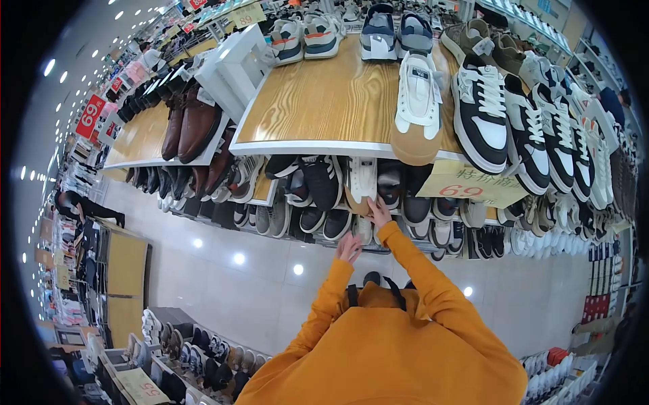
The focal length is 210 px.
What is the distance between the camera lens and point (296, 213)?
104.2 centimetres

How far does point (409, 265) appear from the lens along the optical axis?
0.48 m

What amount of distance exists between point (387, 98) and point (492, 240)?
942 millimetres

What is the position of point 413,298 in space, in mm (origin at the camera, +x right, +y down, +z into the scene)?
(255, 277, 587)

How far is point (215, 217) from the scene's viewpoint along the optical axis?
1.23 meters

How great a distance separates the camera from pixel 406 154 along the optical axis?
0.30 meters

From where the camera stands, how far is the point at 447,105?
1.140 feet

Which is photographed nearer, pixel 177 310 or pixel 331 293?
pixel 331 293

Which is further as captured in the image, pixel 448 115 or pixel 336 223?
pixel 336 223

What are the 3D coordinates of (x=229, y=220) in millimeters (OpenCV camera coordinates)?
(-715, 65, 1304)

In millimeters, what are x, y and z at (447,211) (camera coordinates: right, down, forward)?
(354, 2, 574)

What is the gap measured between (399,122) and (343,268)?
36.7 cm

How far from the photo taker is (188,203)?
1.03 metres

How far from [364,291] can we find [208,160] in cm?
57.7

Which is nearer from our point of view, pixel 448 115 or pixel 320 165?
pixel 448 115

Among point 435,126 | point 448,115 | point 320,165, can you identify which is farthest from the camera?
point 320,165

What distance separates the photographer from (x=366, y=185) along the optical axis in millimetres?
586

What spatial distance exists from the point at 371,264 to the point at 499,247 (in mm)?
833

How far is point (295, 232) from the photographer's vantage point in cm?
108.2

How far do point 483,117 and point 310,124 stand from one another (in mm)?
327

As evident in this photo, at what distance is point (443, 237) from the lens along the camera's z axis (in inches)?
29.39

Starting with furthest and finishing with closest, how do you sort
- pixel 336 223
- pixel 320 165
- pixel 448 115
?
pixel 336 223 → pixel 320 165 → pixel 448 115

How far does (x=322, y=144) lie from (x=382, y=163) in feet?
0.97
